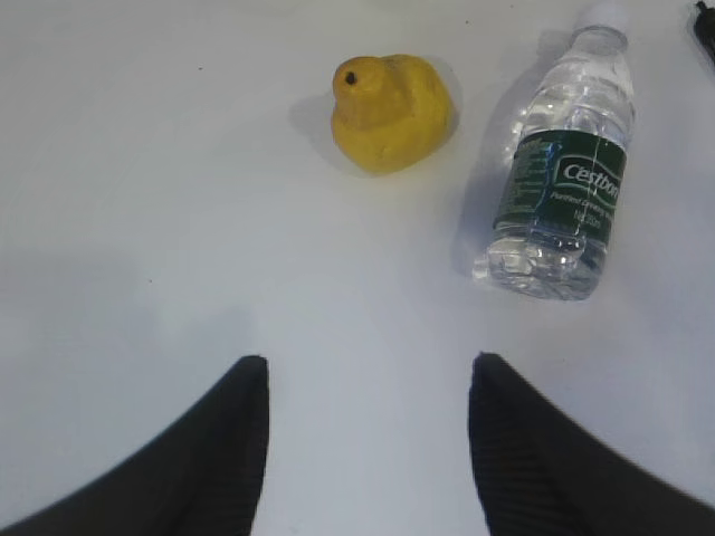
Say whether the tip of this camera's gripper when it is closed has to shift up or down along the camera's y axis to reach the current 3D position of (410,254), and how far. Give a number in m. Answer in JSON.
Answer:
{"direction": "up", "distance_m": 0.029}

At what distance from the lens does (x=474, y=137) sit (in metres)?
0.368

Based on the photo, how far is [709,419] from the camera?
304 mm

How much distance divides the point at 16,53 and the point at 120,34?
0.090m

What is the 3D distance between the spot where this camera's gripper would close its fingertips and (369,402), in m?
0.223

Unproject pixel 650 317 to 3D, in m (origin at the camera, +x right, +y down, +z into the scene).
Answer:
(0.170, 0.040, 0.322)

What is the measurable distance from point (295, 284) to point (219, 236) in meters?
0.065

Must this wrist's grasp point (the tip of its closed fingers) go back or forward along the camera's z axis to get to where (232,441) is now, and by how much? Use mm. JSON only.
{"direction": "back", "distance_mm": 30}

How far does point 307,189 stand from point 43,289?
0.655 ft

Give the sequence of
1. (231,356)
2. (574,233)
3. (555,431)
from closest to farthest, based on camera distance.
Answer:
(555,431) < (574,233) < (231,356)

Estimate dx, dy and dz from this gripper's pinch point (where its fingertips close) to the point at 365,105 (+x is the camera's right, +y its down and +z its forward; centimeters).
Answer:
(0.2, -11.1, 18.2)

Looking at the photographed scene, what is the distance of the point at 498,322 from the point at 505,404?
0.248 metres

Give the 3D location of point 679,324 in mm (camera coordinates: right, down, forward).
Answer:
(185, 43, 319)

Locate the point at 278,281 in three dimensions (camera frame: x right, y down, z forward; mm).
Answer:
(-53, 21, 363)

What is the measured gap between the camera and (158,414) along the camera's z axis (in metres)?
0.355

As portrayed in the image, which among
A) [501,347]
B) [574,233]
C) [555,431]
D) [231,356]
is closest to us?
[555,431]

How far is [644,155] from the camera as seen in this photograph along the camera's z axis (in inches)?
13.65

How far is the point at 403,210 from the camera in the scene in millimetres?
362

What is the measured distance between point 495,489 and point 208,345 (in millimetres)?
287

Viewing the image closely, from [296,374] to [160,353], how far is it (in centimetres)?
9.4

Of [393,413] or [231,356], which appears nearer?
[393,413]

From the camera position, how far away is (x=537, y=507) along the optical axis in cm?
8.1

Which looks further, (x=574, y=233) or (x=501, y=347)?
(x=501, y=347)

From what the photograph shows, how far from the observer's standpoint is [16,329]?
385 mm

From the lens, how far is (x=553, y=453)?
8.0cm

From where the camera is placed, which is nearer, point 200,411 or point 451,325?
point 200,411

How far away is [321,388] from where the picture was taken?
13.46 inches
